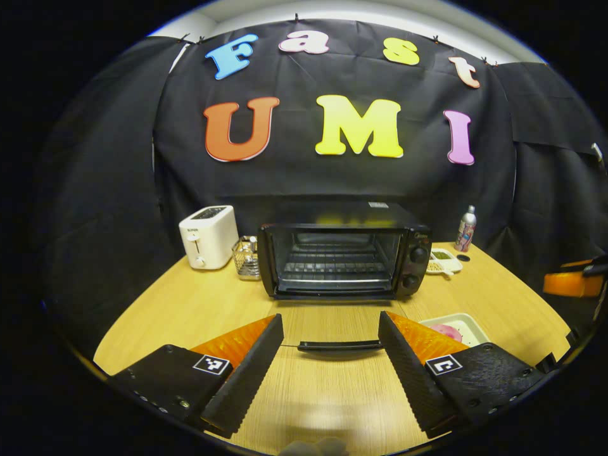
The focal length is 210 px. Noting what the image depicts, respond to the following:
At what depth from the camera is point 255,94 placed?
573mm

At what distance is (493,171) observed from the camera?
576 mm

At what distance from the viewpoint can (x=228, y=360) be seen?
0.072 m

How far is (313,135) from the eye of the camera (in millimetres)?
620

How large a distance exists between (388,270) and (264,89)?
30.55 inches

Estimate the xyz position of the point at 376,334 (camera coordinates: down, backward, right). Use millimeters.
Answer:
(212, -290, 119)

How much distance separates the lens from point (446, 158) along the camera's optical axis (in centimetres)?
60.0

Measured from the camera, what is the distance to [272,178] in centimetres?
67.1

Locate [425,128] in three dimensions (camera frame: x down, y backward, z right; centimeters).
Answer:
(-43.9, -57.5, 43.8)

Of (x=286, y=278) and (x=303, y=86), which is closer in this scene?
(x=286, y=278)

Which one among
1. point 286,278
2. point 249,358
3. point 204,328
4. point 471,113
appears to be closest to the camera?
point 249,358

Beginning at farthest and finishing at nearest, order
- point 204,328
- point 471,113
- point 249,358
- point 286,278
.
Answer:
point 471,113 > point 286,278 > point 204,328 > point 249,358

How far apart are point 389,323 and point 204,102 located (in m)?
0.905

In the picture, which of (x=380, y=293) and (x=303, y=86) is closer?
(x=380, y=293)

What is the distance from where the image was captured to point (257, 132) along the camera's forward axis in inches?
24.41

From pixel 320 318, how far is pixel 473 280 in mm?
415

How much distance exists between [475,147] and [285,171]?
0.801m

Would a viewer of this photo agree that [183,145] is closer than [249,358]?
No

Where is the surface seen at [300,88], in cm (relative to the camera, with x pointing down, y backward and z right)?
(-56.5, -56.5, -3.7)

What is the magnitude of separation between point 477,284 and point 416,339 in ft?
1.544

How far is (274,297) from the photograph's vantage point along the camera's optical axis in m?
0.388

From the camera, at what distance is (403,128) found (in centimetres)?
58.6

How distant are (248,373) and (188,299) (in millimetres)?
406
